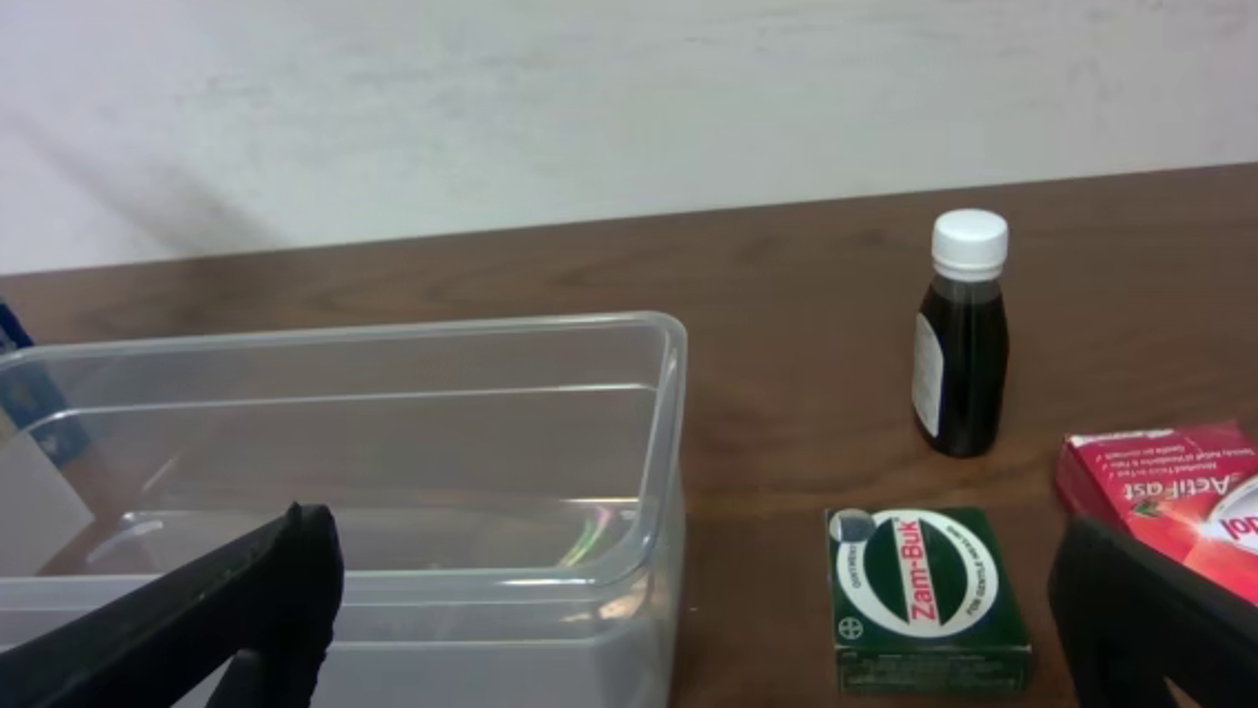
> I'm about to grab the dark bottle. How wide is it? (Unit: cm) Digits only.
3.9
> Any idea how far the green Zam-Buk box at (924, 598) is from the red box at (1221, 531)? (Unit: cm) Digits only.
10.6
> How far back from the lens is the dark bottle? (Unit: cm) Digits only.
30.7
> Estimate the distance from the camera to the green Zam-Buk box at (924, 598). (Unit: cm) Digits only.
24.8
